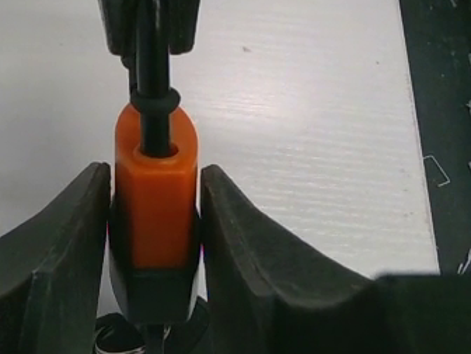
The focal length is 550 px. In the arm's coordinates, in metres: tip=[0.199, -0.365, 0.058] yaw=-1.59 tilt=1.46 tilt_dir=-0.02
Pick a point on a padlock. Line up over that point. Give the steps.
Padlock: pixel (153, 184)
Where the gripper would land: (152, 175)
Offset right in the image ~ 0.001 m
Offset up in the image ~ -0.016 m
Image right, in the arm's axes = (cos(yaw), sin(yaw)) = (cos(-1.59), sin(-1.59)) = (-0.019, -1.000)
Image up, in the arm's axes = (-sin(yaw), cos(yaw)) = (1.000, -0.019)
Move = offset right * image right + offset up * image up = 0.001 * (-0.019, -1.000) + (-0.016) * (1.000, -0.019) = (-0.016, -0.001) m
Goal = tip + move = (0.199, -0.365) + (-0.016, -0.001) = (0.183, -0.366) m
Distance to move = sqrt((-0.016)**2 + (-0.001)**2) = 0.016 m
Already lined up (within 0.02 m)? 0.016 < 0.02, so yes
